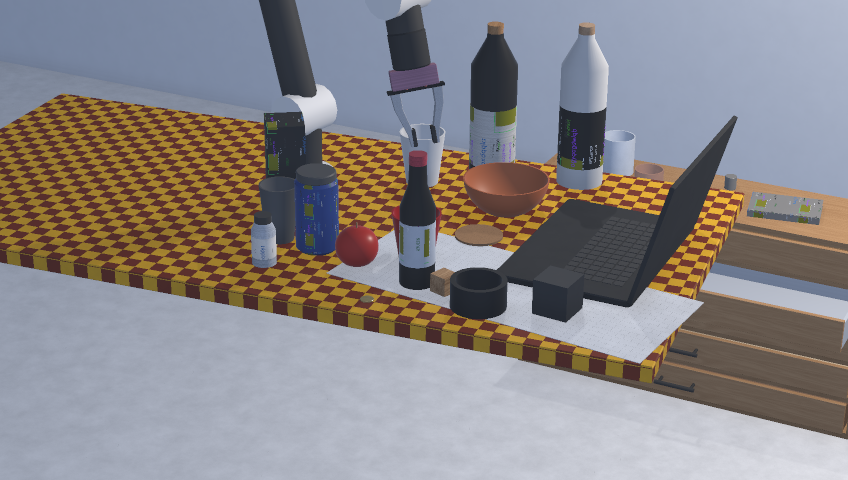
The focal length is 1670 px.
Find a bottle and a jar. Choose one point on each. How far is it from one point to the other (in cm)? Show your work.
Bottle: pixel (417, 227), depth ≈ 271.7 cm
Jar: pixel (316, 209), depth ≈ 284.2 cm
Offset in the image plane ≈ 17.5 cm
Depth offset = 284.2 − 271.7 = 12.5 cm
Straight-line distance = √(offset in the image plane² + depth offset²) = √(17.5² + 12.5²) = 21.5 cm
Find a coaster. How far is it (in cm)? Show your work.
Pixel: (478, 235)
Edge pixels: (455, 235), (502, 235)
Size in pixels = 502 − 455 = 47 px
Actual size ≈ 8.3 cm
Depth = focal length × actual size / size in pixels = 1670 × 8.3 / 47 = 294.9 cm
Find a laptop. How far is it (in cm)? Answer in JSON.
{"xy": [619, 236], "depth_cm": 293.5}
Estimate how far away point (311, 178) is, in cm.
282.3
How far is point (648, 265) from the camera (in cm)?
269.2
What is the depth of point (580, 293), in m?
2.688
